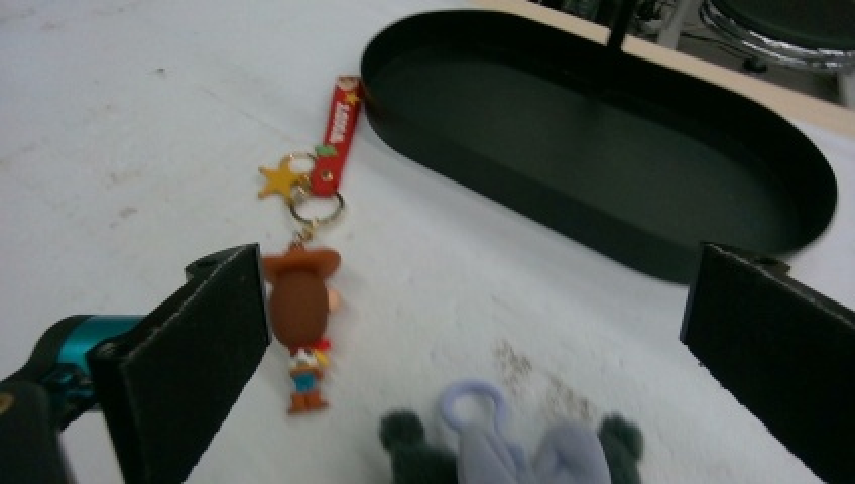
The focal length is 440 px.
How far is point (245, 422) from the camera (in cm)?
18.0
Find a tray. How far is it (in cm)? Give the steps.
Location: (624, 152)
Edges: (391, 24), (818, 235)
Span in pixels = sqrt((818 - 391)**2 + (235 - 24)**2) = 476 px
Real span ~ 29.7 cm
Depth = focal length * real span / span in pixels = 440 * 29.7 / 476 = 27.5 cm
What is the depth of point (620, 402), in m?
0.19
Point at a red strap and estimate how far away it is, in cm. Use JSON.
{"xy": [345, 105], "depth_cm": 29.1}
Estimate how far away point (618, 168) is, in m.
0.28
